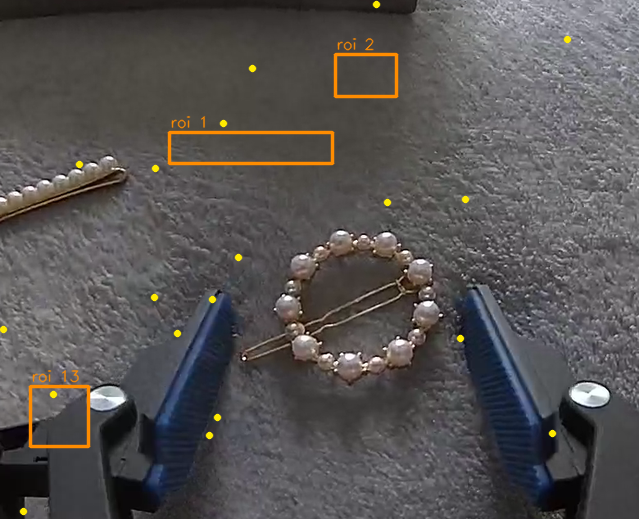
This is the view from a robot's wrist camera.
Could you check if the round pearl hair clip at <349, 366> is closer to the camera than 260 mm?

Yes

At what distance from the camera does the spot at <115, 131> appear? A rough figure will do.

156 mm

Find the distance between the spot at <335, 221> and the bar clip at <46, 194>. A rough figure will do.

91 mm

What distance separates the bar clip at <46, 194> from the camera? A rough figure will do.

141 mm

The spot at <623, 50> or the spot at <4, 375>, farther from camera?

The spot at <623, 50>

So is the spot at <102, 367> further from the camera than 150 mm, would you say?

No

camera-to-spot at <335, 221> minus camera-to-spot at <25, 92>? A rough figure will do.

-35 mm

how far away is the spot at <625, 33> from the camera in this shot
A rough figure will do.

173 mm

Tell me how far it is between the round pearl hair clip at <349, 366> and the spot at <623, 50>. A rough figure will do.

169 mm

